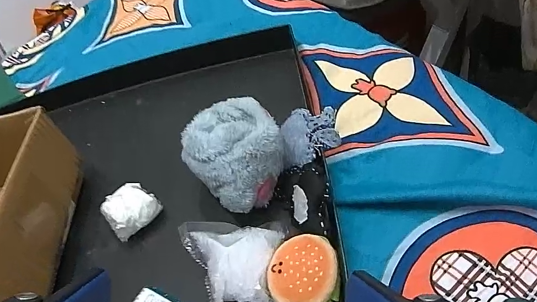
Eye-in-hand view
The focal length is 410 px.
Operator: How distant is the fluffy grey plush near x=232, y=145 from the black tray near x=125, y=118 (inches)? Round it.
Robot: I get 8 inches.
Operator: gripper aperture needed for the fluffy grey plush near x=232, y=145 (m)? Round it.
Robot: My estimate is 0.09 meters.
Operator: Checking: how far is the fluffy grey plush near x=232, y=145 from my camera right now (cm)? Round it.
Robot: About 31 centimeters.
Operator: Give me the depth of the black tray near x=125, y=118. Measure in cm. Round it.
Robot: It's roughly 47 centimeters from the lens.
